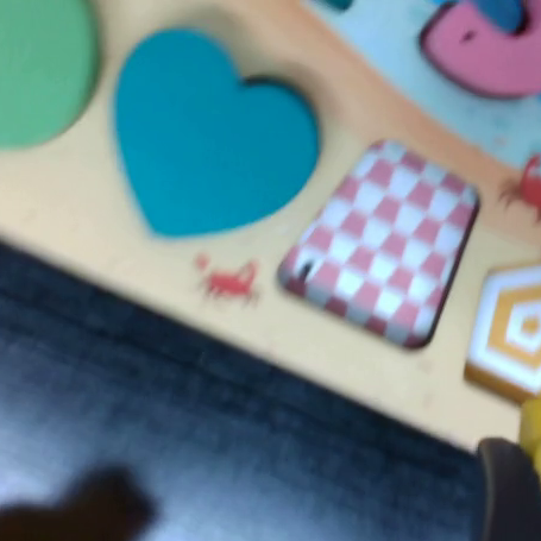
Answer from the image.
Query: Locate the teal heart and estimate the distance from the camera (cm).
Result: [208, 132], 11.5 centimetres
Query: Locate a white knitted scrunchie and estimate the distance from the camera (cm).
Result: I don't see any white knitted scrunchie in this image.
